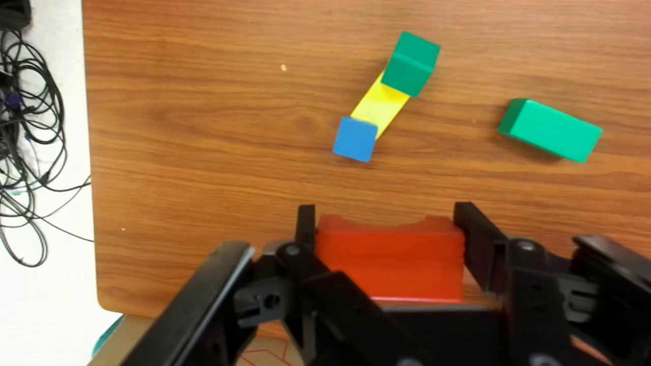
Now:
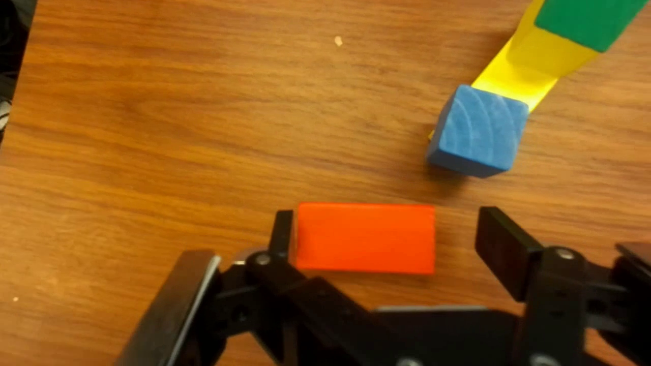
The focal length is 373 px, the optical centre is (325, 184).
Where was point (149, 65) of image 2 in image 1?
[167, 88]
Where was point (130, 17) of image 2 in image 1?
[147, 55]
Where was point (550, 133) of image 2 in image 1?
[409, 123]
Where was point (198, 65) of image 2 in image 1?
[197, 87]
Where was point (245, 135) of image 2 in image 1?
[234, 131]
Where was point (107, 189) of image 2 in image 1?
[159, 167]
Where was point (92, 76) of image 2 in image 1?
[132, 97]
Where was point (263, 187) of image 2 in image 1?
[249, 162]
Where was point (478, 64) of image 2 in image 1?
[368, 81]
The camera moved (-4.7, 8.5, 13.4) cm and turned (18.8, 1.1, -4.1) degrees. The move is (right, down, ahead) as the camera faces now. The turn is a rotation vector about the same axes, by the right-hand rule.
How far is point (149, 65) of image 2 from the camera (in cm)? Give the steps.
Same point in image 1: (167, 88)
Lens distortion: small
Without the rotation = (167, 88) rotated by (-18.8, -1.1, 4.1) degrees = (167, 201)
Shift in y = 201 - 65 = 136 px
Pixels from centre = 201 - 184 = 17 px
Depth = (focal length * move down - pixels from centre * move ahead) / shift = (373 * 8.5 - 17 * 13.4) / 136 = (3170.5 - 227.8) / 136 = 2942.7 / 136 = 21.6 cm
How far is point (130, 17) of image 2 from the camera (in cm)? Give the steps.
Same point in image 1: (147, 55)
Lens distortion: small
Without the rotation = (147, 55) rotated by (-18.8, -1.1, 4.1) degrees = (154, 170)
Shift in y = 170 - 17 = 153 px
Pixels from centre = 170 - 184 = -14 px
Depth = (focal length * move down - pixels from centre * move ahead) / shift = (373 * 8.5 - (-14) * 13.4) / 153 = (3170.5 - (-187.6)) / 153 = 3358.1 / 153 = 21.9 cm
